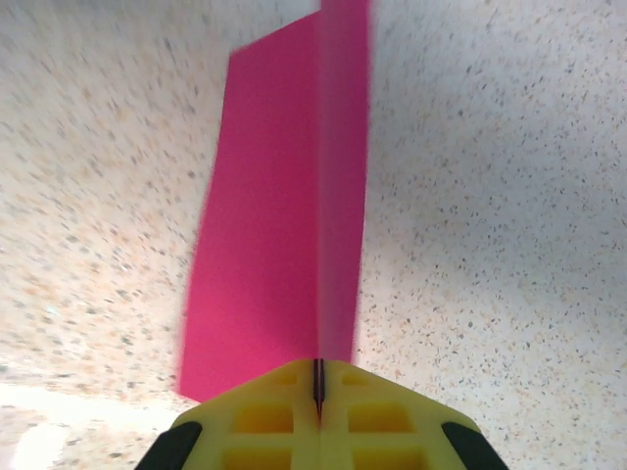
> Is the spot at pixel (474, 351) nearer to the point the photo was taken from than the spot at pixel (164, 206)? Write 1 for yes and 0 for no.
0
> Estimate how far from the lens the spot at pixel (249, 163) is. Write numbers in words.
Twenty-two centimetres
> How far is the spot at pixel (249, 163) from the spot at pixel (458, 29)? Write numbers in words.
Seventeen centimetres
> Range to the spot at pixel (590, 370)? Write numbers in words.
Twenty-nine centimetres
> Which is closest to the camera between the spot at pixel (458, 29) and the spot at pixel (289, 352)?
The spot at pixel (289, 352)
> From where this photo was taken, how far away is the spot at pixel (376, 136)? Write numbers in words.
Twenty-five centimetres
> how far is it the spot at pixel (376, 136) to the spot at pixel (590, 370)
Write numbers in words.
Twenty-four centimetres
